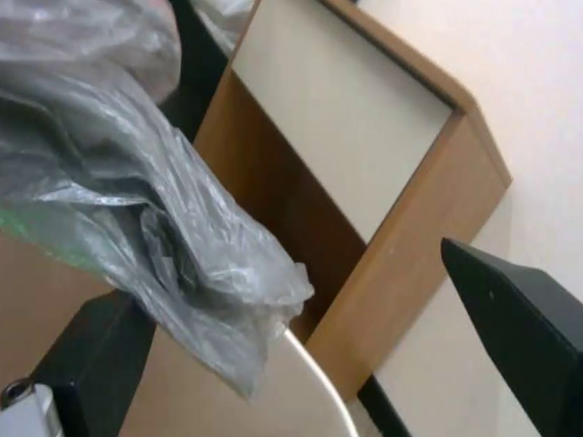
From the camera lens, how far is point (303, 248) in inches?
34.12

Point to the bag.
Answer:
[120,176]

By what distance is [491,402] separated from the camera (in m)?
0.594

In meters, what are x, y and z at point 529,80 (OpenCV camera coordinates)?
(0.425, -0.185, 0.614)

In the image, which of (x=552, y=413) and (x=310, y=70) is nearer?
(x=552, y=413)

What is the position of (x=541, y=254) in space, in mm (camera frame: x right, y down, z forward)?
(420, 46, 575)

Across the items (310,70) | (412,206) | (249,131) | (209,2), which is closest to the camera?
(412,206)

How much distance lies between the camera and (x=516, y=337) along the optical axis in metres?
0.090

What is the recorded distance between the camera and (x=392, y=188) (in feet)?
1.319

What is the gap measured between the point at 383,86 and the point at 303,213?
18.64 inches

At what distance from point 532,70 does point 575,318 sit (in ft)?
2.231

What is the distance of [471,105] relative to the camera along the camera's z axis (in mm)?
358

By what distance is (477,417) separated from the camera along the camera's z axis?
0.603m

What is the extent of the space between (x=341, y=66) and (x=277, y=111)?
4.58 inches

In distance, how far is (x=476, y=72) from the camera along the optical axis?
67.1cm

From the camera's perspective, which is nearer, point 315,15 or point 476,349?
point 315,15

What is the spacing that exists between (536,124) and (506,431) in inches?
15.83

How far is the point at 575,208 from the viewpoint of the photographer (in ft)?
1.822
